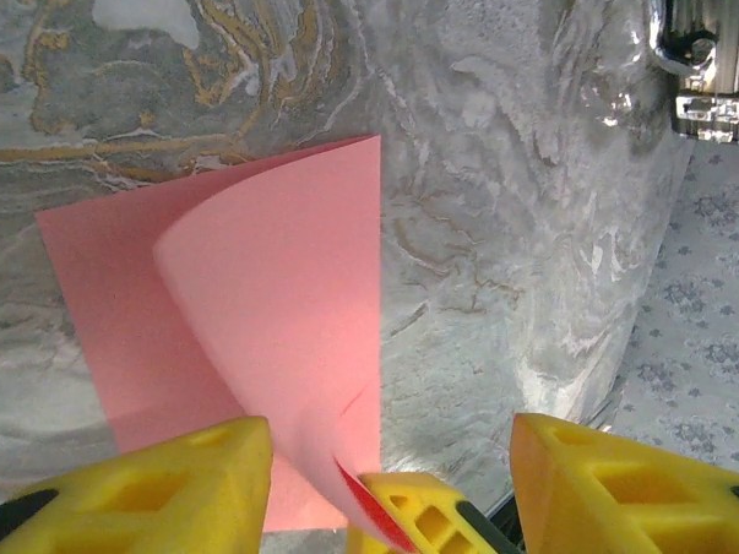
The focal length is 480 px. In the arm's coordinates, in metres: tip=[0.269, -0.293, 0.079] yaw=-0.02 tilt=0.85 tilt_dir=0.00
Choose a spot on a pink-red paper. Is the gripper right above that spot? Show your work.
Pink-red paper: at (222, 289)
Spot straight below the gripper: (213, 323)
Gap right in the picture ≈ 0.004 m
Gap up in the picture ≈ 0.009 m
Picture right, in the arm's axes = (cos(yaw), sin(yaw)) = (cos(-0.02), sin(-0.02)) = (1.000, -0.020)
Picture up, in the arm's axes = (-sin(yaw), cos(yaw)) = (0.020, 1.000)
Move = gap right × picture right + gap up × picture up = 0.004 × (1.000, -0.020) + 0.009 × (0.020, 1.000) = (0.004, 0.009) m
Target = tip + move = (0.269, -0.293) + (0.004, 0.009) = (0.273, -0.284) m
Distance to move = √(0.004² + 0.009²) = 0.010 m
Lined up (within 0.02 m)? 0.010 < 0.02, so yes
